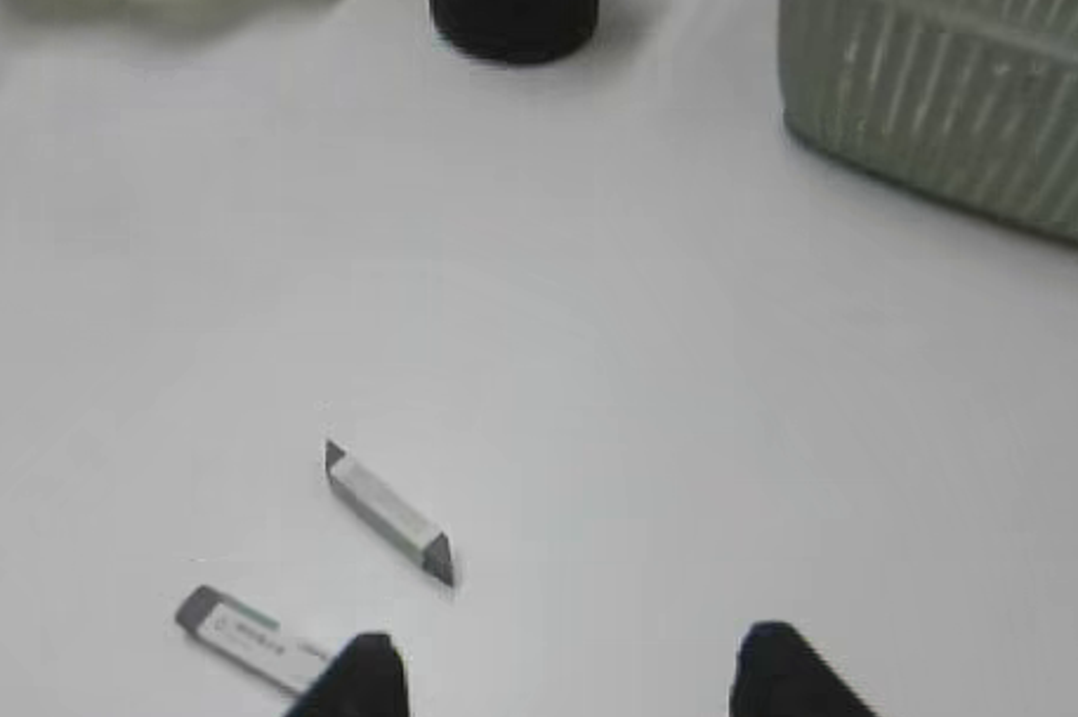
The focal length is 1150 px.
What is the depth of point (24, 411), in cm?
39.5
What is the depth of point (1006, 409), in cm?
41.7
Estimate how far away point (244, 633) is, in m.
0.34
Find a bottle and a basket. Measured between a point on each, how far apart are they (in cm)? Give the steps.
Bottle: at (513, 10), depth ~ 48.5 cm
Basket: at (1057, 97), depth ~ 40.4 cm
Gap across the image ~ 20.4 cm
Depth gap = 48.5 - 40.4 = 8.1 cm
Total distance = sqrt(gap across the image**2 + depth gap**2) = sqrt(20.4**2 + 8.1**2) = 21.9 cm
